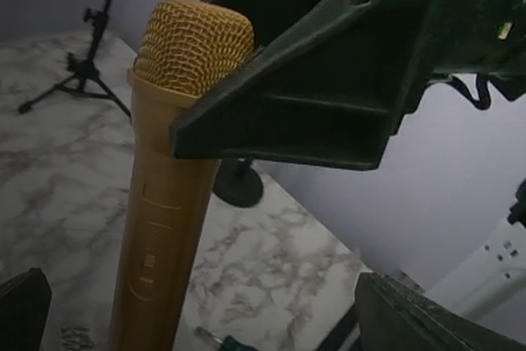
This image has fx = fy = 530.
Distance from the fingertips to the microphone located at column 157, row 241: 8 cm.
